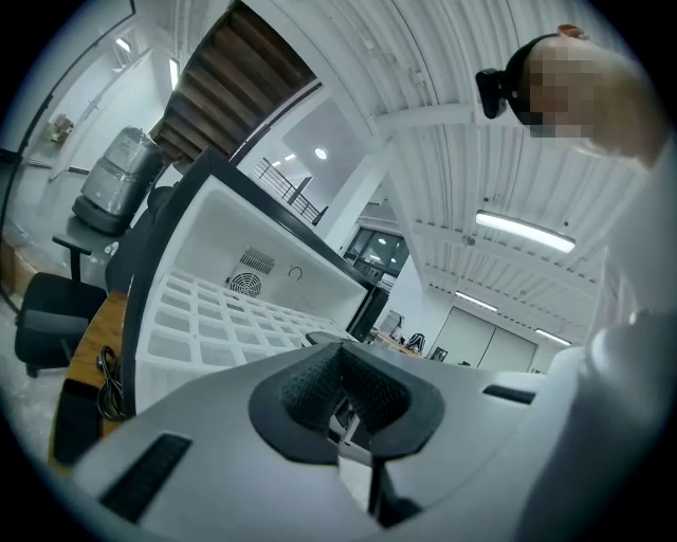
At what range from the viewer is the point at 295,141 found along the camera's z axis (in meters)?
2.413

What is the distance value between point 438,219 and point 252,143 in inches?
128.36

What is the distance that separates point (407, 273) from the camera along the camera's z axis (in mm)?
5429

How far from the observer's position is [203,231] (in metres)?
0.269

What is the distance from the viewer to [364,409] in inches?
3.12

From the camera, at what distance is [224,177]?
130mm

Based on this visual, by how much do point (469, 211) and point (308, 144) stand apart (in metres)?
2.838

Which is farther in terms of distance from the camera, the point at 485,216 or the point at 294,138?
the point at 294,138

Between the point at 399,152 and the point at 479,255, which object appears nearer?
the point at 399,152

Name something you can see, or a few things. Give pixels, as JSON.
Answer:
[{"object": "shelf", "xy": [211, 324]}]

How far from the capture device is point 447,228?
2420 millimetres

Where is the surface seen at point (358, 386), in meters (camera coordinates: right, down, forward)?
(0.012, 0.073, 0.086)

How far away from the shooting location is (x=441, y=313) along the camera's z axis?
16.056ft

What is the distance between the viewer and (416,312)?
522.1 cm

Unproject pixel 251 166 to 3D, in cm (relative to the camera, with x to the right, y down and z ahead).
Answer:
(-64.5, -75.2, 96.7)

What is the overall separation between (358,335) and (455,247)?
10.761ft

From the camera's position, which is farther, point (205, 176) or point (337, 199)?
point (337, 199)

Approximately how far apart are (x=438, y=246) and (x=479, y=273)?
3.933 ft
